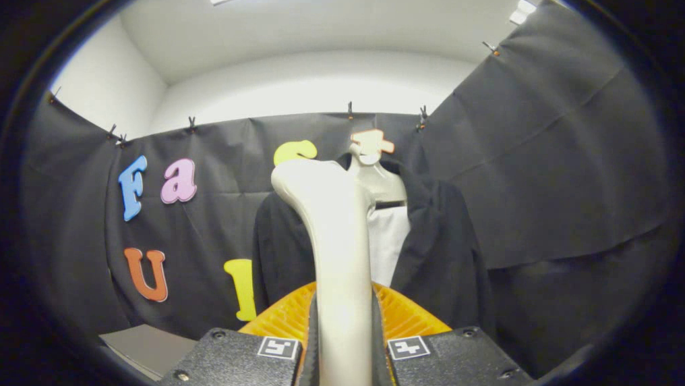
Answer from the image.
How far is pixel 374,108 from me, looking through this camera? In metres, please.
It's roughly 1.036 metres from the lens.

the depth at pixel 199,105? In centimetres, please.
The depth is 108.1 centimetres.

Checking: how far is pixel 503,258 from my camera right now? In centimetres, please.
49.9 centimetres from the camera.

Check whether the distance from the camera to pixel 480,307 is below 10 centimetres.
no

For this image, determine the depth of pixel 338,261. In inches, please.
It's roughly 4.4 inches from the lens.

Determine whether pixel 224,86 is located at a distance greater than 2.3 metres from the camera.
no

